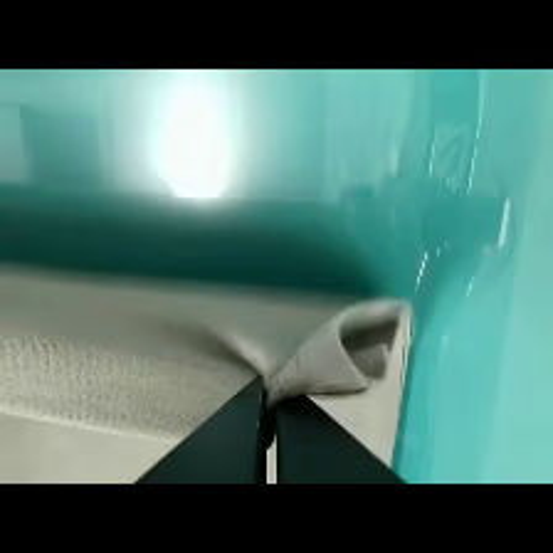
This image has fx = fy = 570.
> Which one is farther, camera-wise: the surface at column 292, row 401 or the surface at column 235, row 250?
The surface at column 235, row 250.
> Which one is farther, camera-wise: the surface at column 295, row 211 or the surface at column 243, row 465?
The surface at column 295, row 211.
> what is distance of the surface at column 374, row 460 to the camera
Give it in centimeters.
Roughly 11.1 centimeters.
> For the log: distance between the surface at column 295, row 211 and the surface at column 374, row 460 in centimeters?
Roughly 14.5 centimeters.
> Compute the depth of the surface at column 206, row 455 in camera coordinates. Give it in centimeters.
Roughly 11.4 centimeters.
> What distance is the surface at column 297, row 433 from the camera at in centimeters?
Roughly 12.5 centimeters.
> Let me check the distance from the surface at column 235, row 250 to the surface at column 297, row 433. Give it in centimeters.
Roughly 13.4 centimeters.
